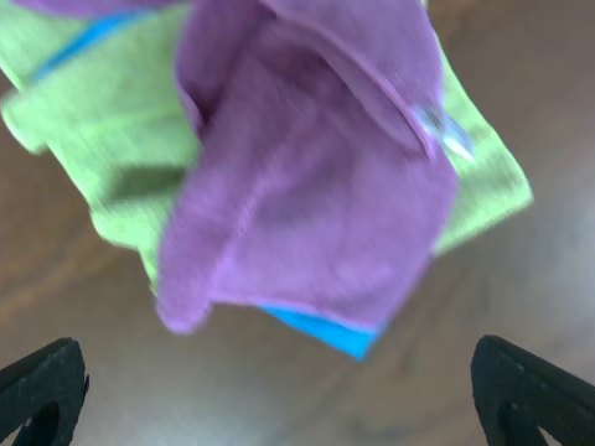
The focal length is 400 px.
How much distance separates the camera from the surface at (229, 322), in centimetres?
27.2
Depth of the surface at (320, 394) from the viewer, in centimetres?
27.5
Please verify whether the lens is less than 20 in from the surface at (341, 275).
Yes.
